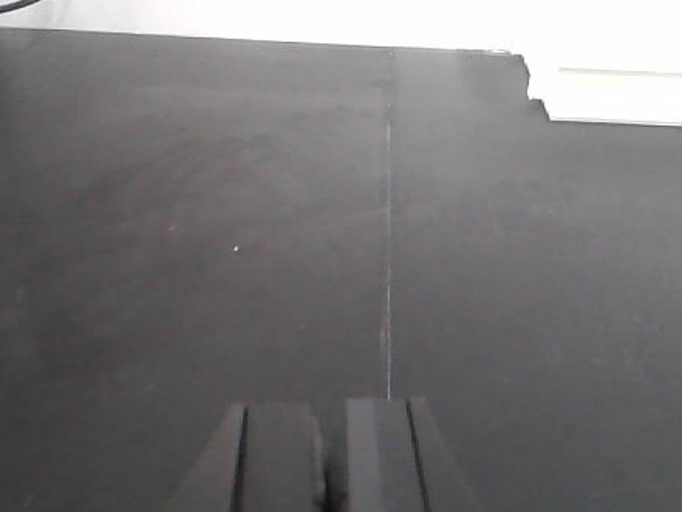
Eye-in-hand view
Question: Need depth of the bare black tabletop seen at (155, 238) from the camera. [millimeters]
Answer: 460 mm

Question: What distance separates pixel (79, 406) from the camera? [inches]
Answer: 13.2 in

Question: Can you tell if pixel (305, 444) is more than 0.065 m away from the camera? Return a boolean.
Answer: true

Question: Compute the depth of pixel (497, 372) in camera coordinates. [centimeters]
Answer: 36.5 cm

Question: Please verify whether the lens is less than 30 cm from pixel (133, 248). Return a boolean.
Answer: false

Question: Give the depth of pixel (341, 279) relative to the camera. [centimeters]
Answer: 42.9 cm

